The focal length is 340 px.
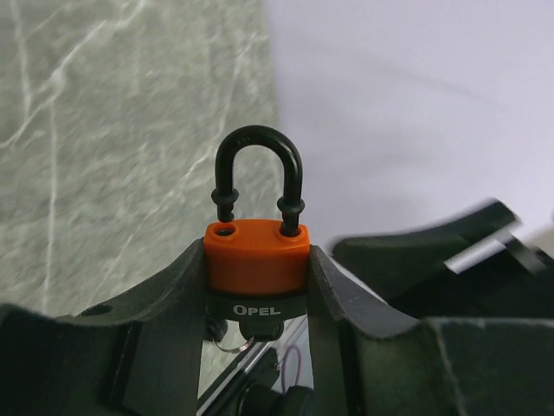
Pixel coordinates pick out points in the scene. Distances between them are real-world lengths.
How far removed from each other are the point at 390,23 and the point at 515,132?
0.801 feet

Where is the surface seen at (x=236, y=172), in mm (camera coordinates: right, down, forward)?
(-61, -58, 529)

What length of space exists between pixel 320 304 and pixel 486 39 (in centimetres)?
52.7

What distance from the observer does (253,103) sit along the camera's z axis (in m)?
0.556

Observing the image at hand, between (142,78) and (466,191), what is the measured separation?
49.9cm

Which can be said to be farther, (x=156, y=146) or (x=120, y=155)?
(x=156, y=146)

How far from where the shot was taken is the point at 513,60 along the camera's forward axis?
45.6 cm

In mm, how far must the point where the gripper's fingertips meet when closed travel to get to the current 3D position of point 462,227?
137

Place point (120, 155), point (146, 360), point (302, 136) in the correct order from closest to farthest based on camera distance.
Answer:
point (146, 360) → point (120, 155) → point (302, 136)

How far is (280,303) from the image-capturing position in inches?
5.21

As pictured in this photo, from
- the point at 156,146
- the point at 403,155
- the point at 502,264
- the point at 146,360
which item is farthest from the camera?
the point at 403,155

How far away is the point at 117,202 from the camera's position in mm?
361

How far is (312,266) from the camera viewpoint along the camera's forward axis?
0.122m

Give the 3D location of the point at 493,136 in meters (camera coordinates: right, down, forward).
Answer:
(0.323, -0.109, 0.497)

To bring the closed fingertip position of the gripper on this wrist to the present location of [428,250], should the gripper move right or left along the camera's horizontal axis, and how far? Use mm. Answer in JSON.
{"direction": "right", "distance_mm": 98}

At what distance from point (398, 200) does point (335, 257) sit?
442 millimetres

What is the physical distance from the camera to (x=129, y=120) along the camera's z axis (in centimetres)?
36.8

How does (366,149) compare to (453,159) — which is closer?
(453,159)

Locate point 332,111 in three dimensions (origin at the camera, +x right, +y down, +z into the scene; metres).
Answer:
(0.102, -0.177, 0.607)

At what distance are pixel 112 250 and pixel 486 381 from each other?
15.04 inches

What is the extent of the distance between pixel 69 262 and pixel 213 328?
0.233 m

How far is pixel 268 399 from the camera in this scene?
0.532m

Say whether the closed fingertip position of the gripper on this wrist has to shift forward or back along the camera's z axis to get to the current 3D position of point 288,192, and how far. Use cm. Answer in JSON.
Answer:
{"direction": "back", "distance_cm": 2.5}

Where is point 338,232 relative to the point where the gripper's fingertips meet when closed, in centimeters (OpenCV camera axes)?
(13.3, 2.8, 53.7)

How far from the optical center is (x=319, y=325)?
0.109 metres

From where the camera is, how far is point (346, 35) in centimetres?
55.4

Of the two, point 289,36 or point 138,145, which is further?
point 289,36
